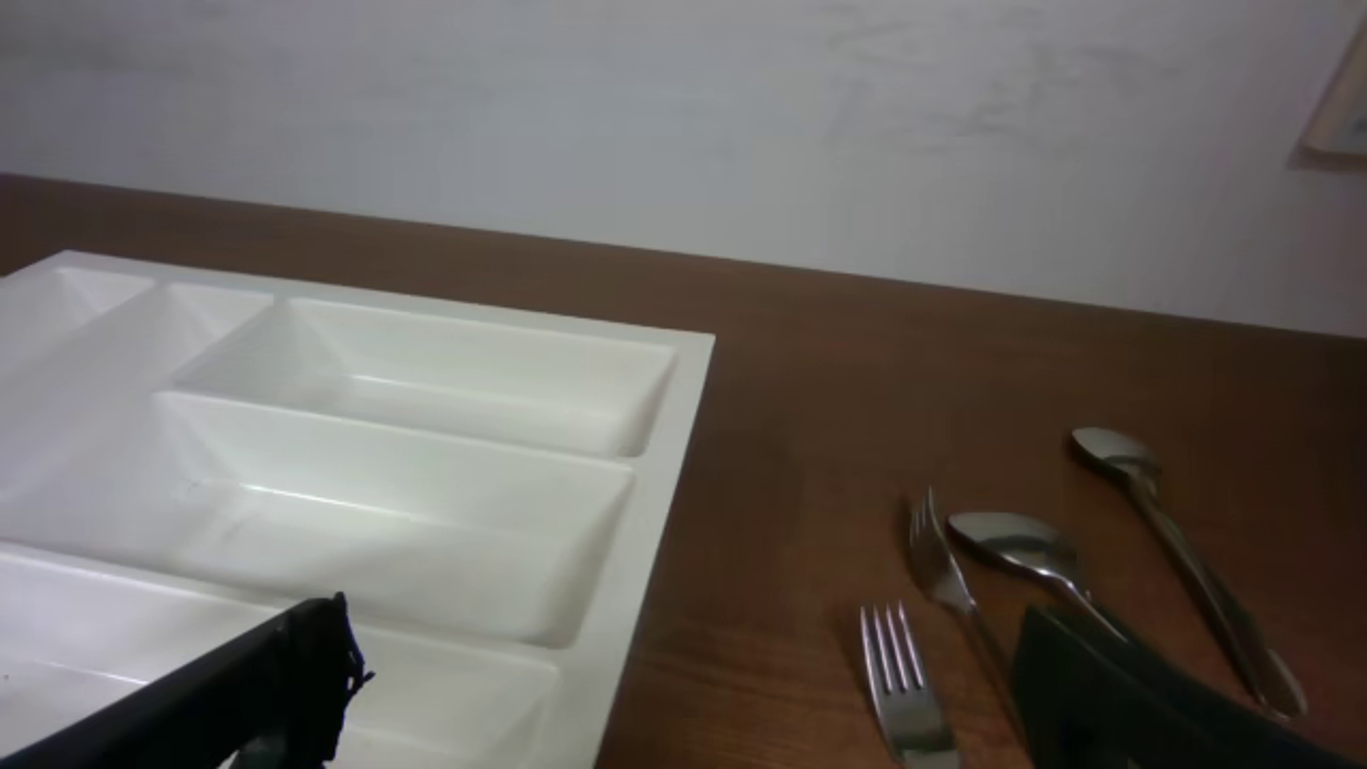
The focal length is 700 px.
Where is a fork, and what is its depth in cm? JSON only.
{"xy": [919, 735], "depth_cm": 25.9}
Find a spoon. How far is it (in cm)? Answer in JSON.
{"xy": [1118, 456], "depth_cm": 40.4}
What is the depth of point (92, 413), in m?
0.386
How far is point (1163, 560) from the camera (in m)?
0.342
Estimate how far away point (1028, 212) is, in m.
0.559
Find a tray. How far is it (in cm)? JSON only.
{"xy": [287, 441], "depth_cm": 33.4}
